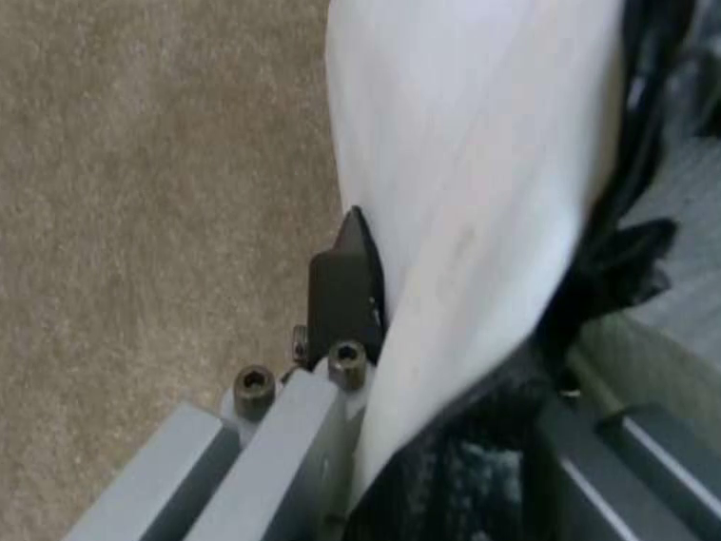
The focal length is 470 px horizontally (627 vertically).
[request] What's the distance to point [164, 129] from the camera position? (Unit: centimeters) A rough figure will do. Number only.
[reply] 30
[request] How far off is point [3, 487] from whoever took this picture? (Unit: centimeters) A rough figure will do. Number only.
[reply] 27
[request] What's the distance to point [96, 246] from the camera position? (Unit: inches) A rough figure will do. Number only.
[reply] 11
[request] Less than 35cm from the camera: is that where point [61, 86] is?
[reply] yes
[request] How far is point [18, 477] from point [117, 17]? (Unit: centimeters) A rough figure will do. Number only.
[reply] 22
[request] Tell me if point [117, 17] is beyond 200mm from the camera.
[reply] yes
